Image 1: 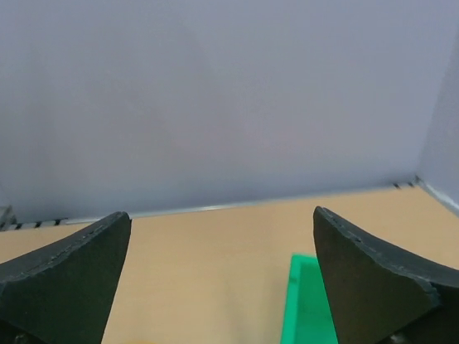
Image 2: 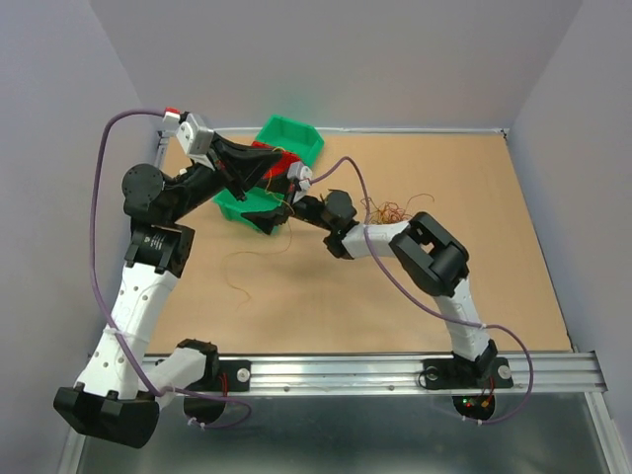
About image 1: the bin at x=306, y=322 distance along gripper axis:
0.018 m
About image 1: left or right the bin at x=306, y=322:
Right
